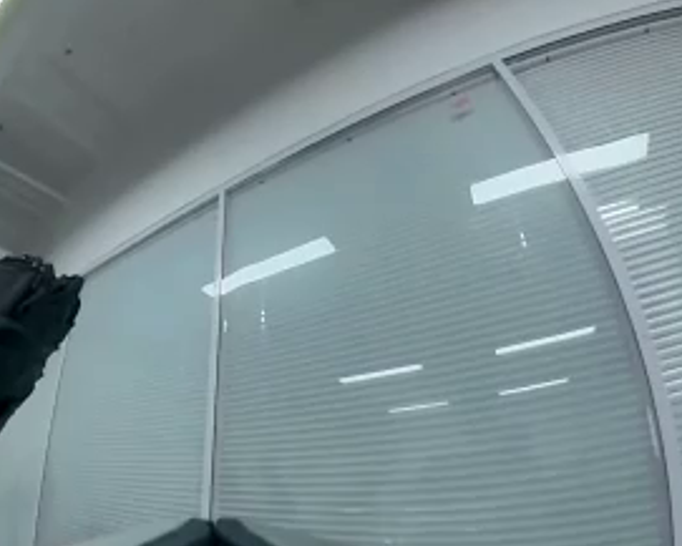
I wonder if pixel (544, 434) is further away from the camera than pixel (265, 454). True or false?
false
which of pixel (8, 220) and pixel (275, 192) does the camera see from farther away
Tell me briefly.
Pixel (8, 220) is the farther one.
Estimate depth: pixel (562, 373). Report lengths in m. Tell me briefly.
Approximately 0.790 meters.
How far is pixel (134, 464) from me, looking through this camera in m? Tell me briefly.
It's 1.090 meters away.
Depth estimate for pixel (111, 245), please. Report lengths in m. Tell me briefly.
It's about 1.822 meters away.
Between pixel (111, 245) and pixel (562, 373), how far is it in m? Tell me briefly.
It comes to 2.029 meters.
